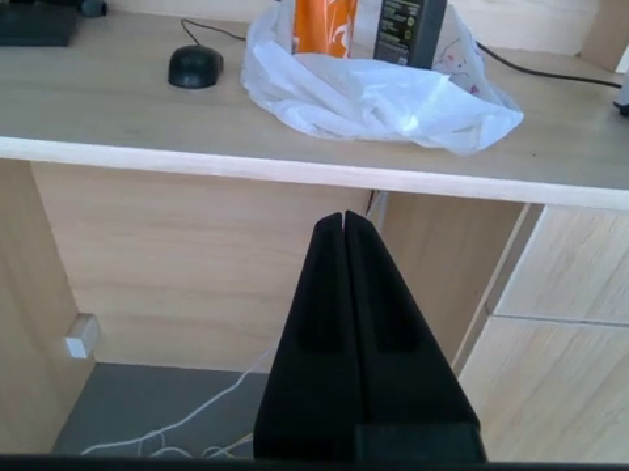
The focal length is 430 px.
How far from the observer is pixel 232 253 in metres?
0.929

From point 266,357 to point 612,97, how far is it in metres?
0.953

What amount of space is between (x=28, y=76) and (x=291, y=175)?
0.303m

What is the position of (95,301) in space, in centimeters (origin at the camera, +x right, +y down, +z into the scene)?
(-53.1, 16.1, 101.3)

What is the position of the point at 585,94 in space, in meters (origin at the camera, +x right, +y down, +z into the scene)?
(0.325, -0.169, 0.518)

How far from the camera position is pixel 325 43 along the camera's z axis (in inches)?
15.80

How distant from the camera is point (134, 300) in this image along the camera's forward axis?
1012mm

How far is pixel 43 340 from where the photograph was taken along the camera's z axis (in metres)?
0.892

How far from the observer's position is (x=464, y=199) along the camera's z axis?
464 millimetres

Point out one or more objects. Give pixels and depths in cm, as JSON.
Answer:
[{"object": "bag", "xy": [379, 90], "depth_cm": 30.0}]

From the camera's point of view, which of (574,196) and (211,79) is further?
(211,79)

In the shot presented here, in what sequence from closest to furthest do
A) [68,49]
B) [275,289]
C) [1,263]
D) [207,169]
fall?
[207,169] < [68,49] < [1,263] < [275,289]

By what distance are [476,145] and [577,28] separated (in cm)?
59.5

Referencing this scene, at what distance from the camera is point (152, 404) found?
42.46 inches

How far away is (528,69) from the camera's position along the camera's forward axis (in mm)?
597

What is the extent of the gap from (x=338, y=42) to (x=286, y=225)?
517mm

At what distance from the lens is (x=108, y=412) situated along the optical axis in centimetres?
105.0

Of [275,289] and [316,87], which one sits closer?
[316,87]
